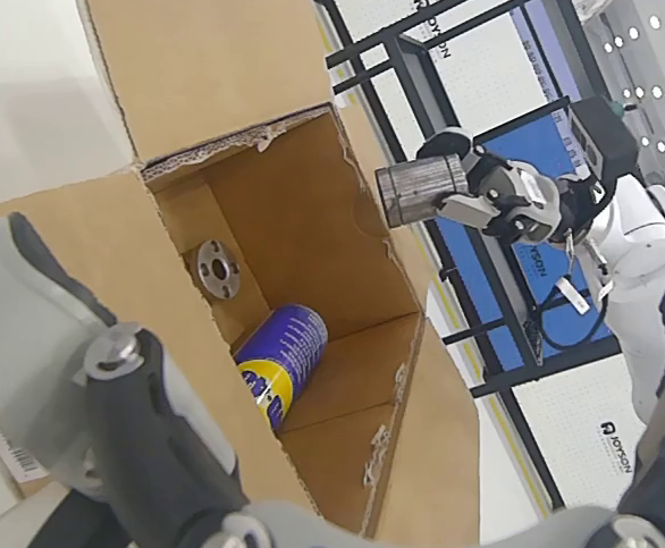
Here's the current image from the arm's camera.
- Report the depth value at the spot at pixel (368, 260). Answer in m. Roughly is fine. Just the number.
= 0.55
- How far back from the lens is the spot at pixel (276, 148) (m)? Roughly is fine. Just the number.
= 0.53
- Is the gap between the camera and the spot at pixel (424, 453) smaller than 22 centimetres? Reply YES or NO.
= NO
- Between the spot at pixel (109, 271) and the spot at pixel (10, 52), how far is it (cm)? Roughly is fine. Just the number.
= 29
